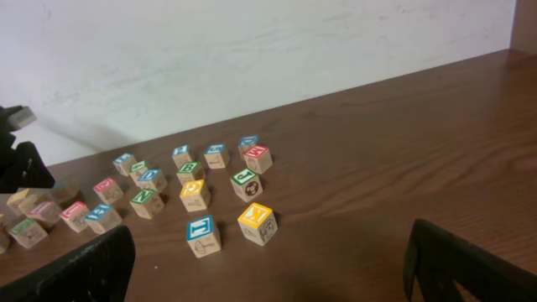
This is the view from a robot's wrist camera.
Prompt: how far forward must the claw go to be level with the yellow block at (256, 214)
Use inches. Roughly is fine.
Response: approx. 7 in

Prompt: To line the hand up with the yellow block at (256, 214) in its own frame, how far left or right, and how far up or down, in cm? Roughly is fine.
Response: left by 1 cm and down by 12 cm

